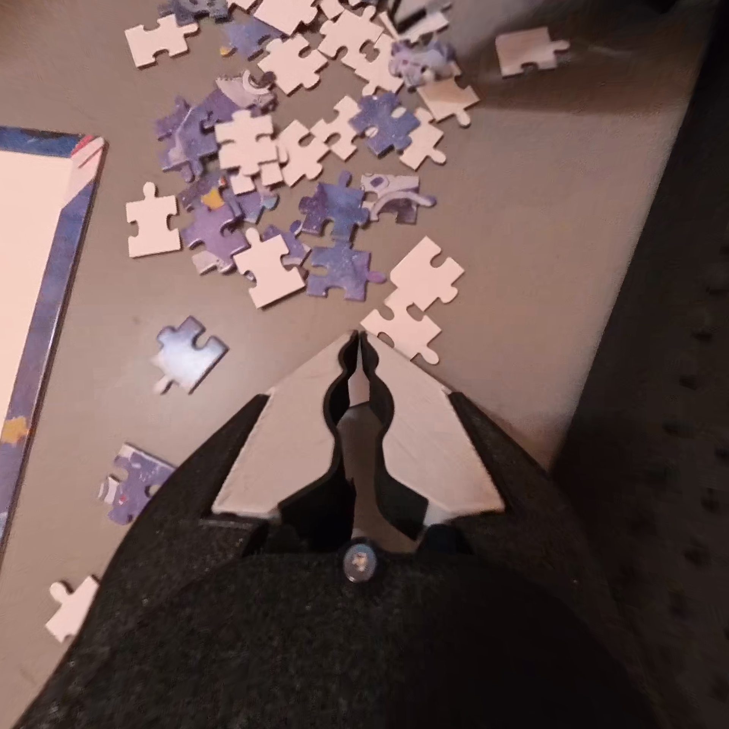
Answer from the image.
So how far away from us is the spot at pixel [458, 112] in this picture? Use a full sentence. From where the picture was taken, the spot at pixel [458, 112] is about 171mm away.
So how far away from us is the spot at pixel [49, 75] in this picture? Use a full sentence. From where the picture was taken, the spot at pixel [49, 75] is about 180mm away.
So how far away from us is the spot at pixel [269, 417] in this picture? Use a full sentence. From where the picture was taken, the spot at pixel [269, 417] is about 86mm away.
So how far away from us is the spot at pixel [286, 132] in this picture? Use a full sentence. From where the picture was taken, the spot at pixel [286, 132] is about 172mm away.
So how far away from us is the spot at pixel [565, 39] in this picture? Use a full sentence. From where the picture was taken, the spot at pixel [565, 39] is about 176mm away.
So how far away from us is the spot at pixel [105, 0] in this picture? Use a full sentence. From where the picture was taken, the spot at pixel [105, 0] is about 186mm away.
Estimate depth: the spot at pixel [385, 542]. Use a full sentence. From where the picture was taken, the spot at pixel [385, 542] is about 144mm away.
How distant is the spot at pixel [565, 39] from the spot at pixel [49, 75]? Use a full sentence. The estimated distance from the spot at pixel [565, 39] to the spot at pixel [49, 75] is 302mm.
